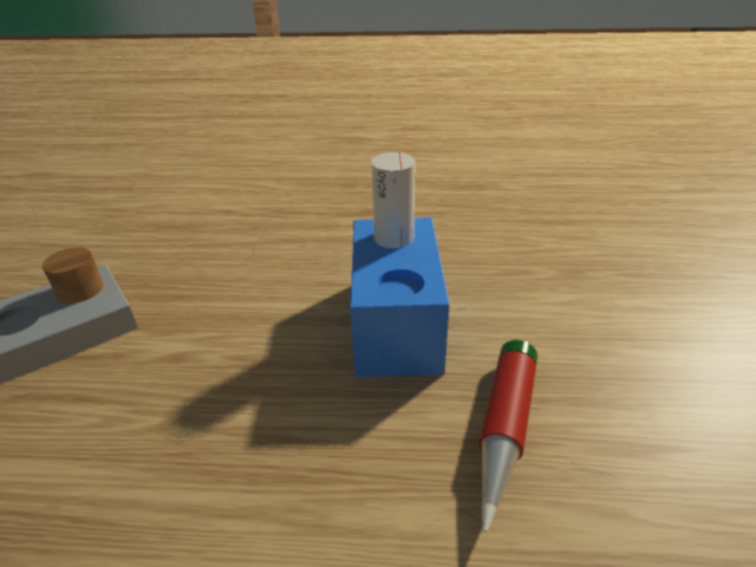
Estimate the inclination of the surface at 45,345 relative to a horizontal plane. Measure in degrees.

90

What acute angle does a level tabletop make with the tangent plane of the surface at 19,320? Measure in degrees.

0

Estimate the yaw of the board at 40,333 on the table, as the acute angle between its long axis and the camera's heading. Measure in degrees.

55

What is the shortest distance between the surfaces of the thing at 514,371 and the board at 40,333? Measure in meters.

0.182

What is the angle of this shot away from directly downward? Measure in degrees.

53

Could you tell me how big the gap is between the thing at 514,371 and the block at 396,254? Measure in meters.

0.022

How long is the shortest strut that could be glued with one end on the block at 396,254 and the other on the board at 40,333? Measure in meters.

0.114

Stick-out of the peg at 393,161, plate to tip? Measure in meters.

0.041

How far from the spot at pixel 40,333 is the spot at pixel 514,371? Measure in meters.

0.221

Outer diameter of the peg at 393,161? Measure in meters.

0.020

